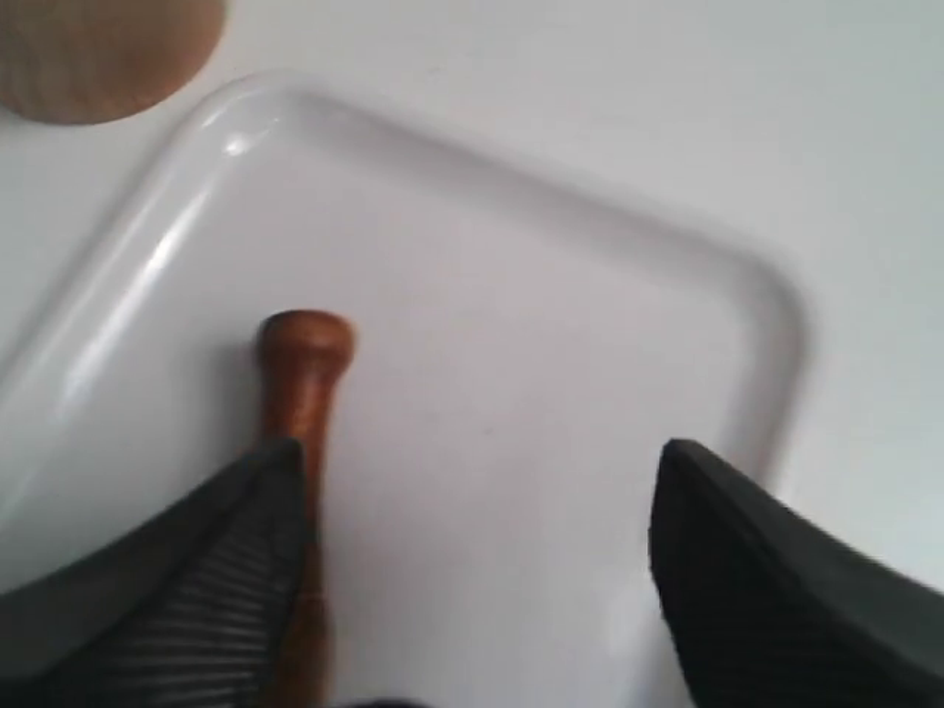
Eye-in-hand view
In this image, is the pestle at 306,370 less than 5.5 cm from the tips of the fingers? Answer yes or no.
no
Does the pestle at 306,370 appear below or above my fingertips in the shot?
above
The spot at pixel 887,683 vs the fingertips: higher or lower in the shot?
lower
